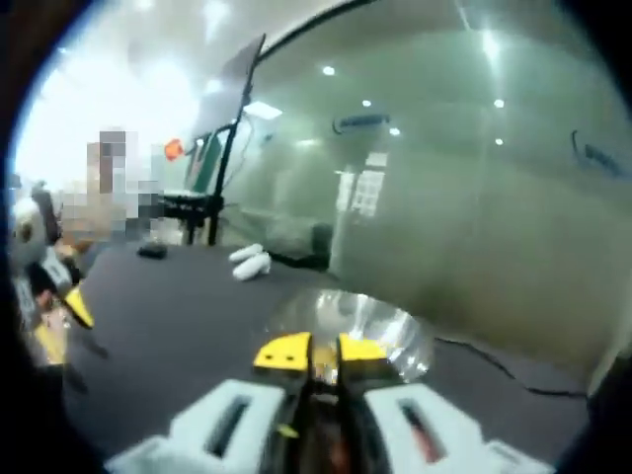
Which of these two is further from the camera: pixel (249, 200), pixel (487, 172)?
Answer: pixel (249, 200)
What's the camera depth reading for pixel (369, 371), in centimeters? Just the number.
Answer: 6.7
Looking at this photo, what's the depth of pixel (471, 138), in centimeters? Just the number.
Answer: 37.2
